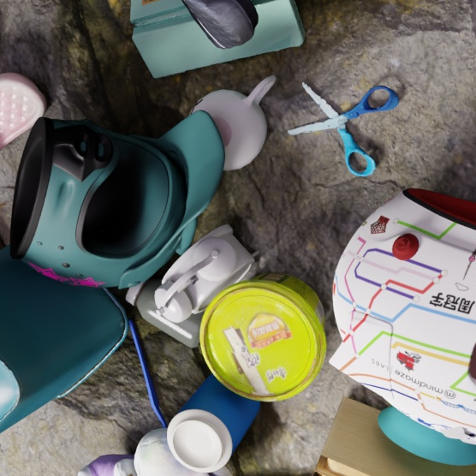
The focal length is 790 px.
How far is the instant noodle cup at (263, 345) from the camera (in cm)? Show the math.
Opposite edges: (267, 274), (267, 402)
Physical span ≈ 15.0 cm
Span in the image = 402 - 274 = 128 px
Distance = focal length · physical span / span in the image = 790 · 15.0 / 128 = 92.6 cm
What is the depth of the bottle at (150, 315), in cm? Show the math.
Opposite edges: (128, 289), (198, 344)
Physical span ≈ 11.1 cm
Span in the image = √((198 - 128)² + (344 - 289)²) = 89 px
Distance = focal length · physical span / span in the image = 790 · 11.1 / 89 = 98.5 cm
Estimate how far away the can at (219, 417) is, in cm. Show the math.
Opposite edges: (230, 390), (183, 465)
Physical span ≈ 10.7 cm
Span in the image = √((230 - 183)² + (465 - 390)²) = 89 px
Distance = focal length · physical span / span in the image = 790 · 10.7 / 89 = 95.0 cm
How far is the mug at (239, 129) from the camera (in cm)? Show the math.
Opposite edges: (275, 77), (224, 170)
Physical span ≈ 11.9 cm
Span in the image = √((275 - 224)² + (170 - 77)²) = 106 px
Distance = focal length · physical span / span in the image = 790 · 11.9 / 106 = 88.7 cm
